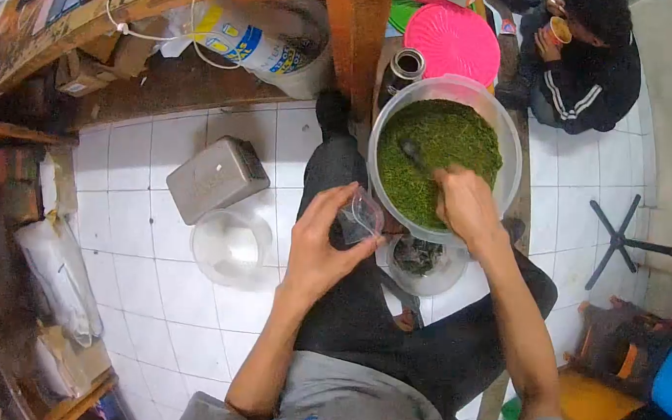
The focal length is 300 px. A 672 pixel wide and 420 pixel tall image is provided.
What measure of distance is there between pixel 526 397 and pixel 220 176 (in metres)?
0.94

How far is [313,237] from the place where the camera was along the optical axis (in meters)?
0.34

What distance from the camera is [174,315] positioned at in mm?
1137

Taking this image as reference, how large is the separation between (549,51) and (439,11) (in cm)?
52.9

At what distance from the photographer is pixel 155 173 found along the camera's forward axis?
112.5cm

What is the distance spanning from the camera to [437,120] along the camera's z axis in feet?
1.63

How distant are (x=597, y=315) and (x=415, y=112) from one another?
1649 millimetres

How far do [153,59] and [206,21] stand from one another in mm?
706

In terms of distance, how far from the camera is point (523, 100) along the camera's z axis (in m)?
1.01

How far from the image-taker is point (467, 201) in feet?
1.19

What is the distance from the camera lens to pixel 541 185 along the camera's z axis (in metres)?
1.09

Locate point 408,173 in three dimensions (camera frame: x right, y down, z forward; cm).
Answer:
(12.0, -6.0, 49.1)

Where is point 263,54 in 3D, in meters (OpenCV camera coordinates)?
(-0.175, -0.348, 0.610)

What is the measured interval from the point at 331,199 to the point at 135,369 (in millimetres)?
1505

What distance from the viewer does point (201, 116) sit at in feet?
3.56

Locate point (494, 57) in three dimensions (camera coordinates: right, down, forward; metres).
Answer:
(0.374, -0.368, 0.587)

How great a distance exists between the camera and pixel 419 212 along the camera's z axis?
463 millimetres
